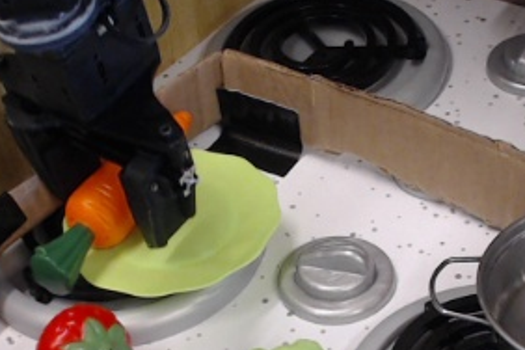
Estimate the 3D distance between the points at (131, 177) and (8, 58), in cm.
8.2
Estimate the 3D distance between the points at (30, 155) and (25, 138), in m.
0.011
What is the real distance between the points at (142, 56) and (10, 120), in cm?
6.6
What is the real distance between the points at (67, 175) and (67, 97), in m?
0.077
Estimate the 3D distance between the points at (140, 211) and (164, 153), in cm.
3.3
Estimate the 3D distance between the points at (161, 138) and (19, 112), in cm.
7.9
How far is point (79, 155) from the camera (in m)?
0.501
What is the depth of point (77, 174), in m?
0.505
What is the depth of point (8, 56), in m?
0.469
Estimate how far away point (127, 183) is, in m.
0.444
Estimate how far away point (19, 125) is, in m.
0.469
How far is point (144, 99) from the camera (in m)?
0.444
